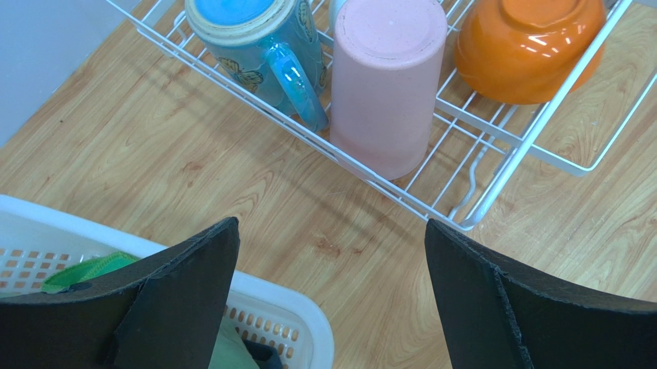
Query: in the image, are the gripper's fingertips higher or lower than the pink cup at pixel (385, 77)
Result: lower
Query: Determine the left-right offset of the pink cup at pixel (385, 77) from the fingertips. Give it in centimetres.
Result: 2.8 centimetres to the right
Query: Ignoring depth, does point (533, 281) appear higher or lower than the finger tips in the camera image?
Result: lower
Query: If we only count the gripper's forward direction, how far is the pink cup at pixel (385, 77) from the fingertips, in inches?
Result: approximately 3.1 inches
